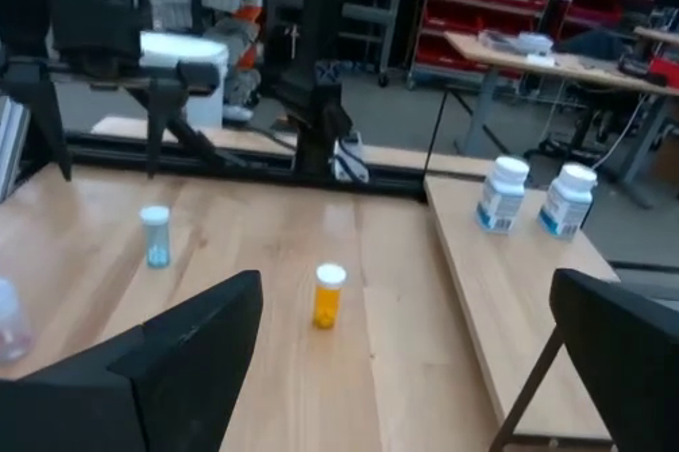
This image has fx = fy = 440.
between the white bottle @ x=498, y=208 and the white cap @ x=153, y=213 which is further from camera The white bottle
Need the white bottle @ x=498, y=208's length. About 90 millimeters
What depth would a depth sensor at the camera report for the small orange bottle @ x=330, y=271? About 394 millimeters
How much is the width of the white bottle @ x=498, y=208? About 44 millimeters
